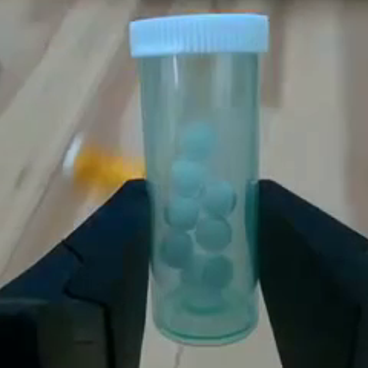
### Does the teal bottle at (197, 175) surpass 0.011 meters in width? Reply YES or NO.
YES.

